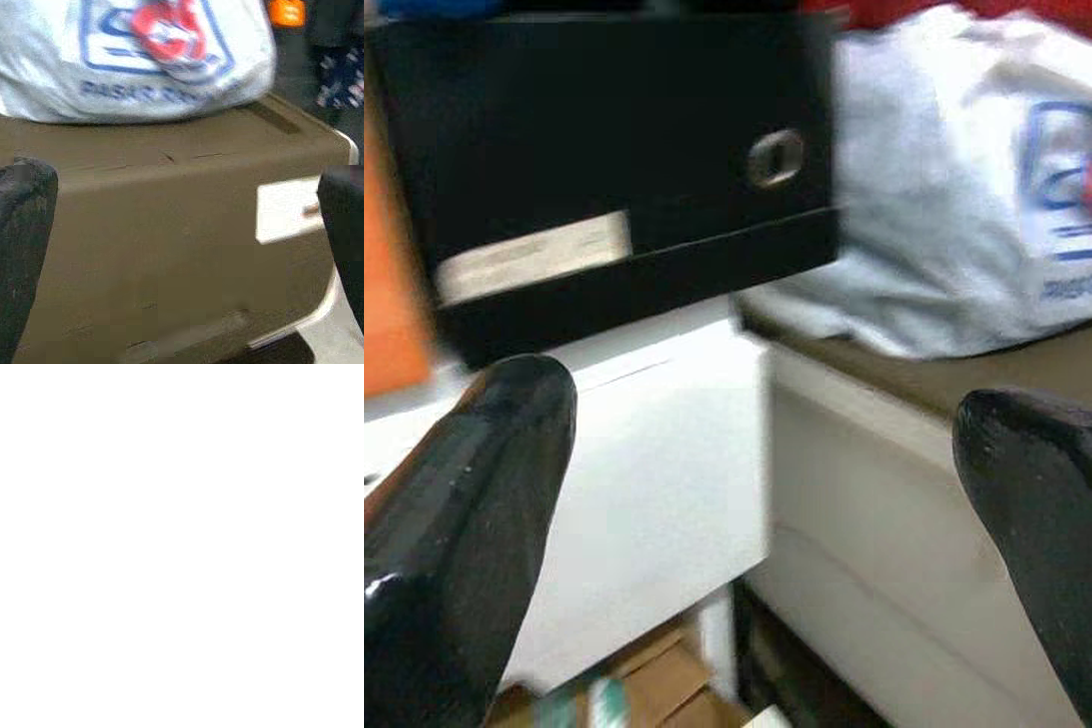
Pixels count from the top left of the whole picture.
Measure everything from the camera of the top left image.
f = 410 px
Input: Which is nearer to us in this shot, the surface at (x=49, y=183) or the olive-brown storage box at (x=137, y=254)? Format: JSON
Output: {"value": "surface at (x=49, y=183)"}
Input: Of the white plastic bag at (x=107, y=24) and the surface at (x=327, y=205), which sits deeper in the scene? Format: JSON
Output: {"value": "white plastic bag at (x=107, y=24)"}
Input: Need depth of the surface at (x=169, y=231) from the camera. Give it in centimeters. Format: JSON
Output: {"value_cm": 33.3}
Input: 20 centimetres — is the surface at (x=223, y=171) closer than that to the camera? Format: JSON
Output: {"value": false}
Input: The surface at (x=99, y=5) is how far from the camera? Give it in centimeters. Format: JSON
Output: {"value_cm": 34.4}
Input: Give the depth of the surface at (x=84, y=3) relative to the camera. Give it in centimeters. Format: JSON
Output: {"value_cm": 34.0}
